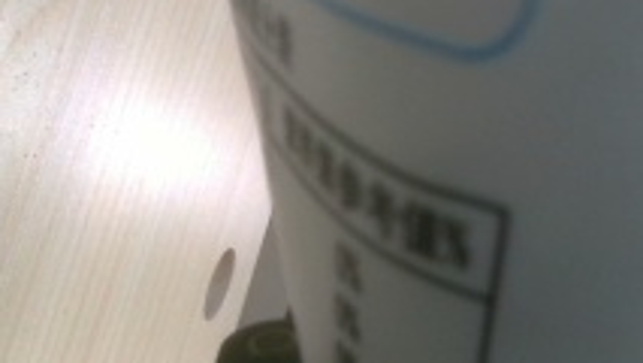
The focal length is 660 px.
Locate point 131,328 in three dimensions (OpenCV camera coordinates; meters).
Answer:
(-0.089, 0.070, 0.334)

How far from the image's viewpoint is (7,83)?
201mm

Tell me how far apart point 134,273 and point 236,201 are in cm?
14.0

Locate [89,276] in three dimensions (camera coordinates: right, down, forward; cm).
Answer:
(-8.9, 3.8, 27.7)

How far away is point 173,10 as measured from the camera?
0.952 ft

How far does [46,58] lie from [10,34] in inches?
0.74

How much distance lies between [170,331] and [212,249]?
0.061 m

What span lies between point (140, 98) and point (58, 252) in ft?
0.226

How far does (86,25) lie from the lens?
231 millimetres

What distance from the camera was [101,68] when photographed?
9.74 inches

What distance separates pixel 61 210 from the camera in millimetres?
245

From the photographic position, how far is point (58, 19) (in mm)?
216

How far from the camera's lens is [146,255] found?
33.0cm

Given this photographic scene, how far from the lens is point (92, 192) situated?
263mm

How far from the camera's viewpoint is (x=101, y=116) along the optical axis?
0.256 m

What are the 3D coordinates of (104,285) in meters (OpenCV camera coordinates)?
(-0.088, 0.044, 0.293)
